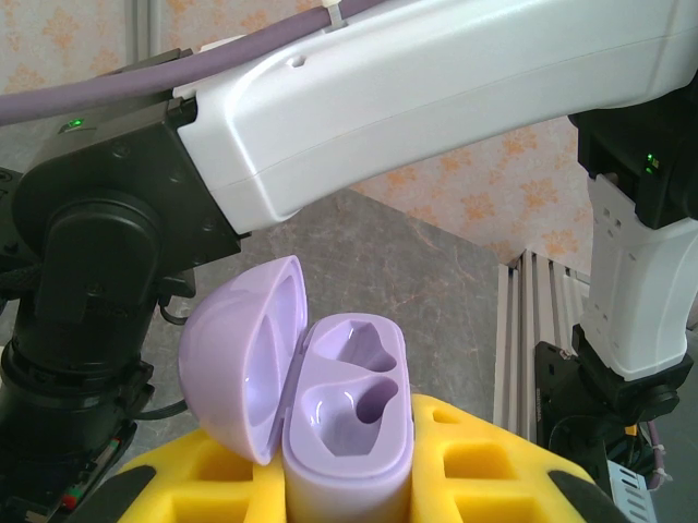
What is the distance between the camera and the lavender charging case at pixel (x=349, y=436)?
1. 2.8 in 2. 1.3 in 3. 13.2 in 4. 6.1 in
1
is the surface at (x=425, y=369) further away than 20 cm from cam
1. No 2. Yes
2
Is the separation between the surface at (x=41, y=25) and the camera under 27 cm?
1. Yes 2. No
2
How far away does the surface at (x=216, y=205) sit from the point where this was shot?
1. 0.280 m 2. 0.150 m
2
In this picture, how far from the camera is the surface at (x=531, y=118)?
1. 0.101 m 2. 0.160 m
2
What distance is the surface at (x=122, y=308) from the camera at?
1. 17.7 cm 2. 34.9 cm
1
